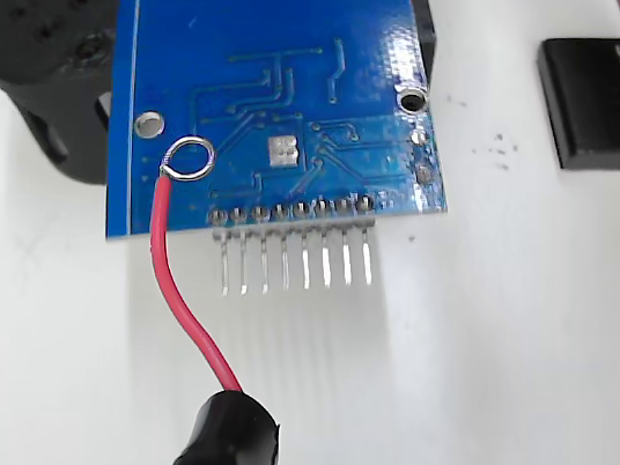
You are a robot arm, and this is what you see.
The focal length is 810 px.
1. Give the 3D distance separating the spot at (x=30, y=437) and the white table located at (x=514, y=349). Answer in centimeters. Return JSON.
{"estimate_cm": 17.5}
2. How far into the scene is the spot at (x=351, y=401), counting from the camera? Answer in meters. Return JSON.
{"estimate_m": 0.261}
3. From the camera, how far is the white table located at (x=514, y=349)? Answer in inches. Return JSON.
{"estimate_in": 10.5}
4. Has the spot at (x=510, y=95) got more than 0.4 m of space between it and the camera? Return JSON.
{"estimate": false}
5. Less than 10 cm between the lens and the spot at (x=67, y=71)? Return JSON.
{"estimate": false}
